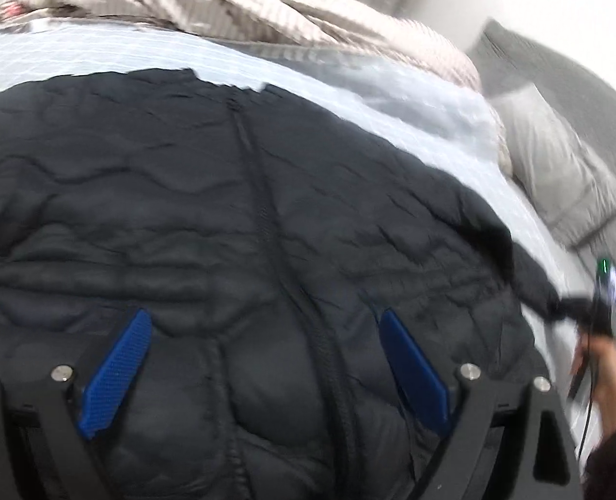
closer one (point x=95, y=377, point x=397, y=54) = point x=95, y=377
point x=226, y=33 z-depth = 0.596 metres
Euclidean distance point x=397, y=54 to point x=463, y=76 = 0.298 metres
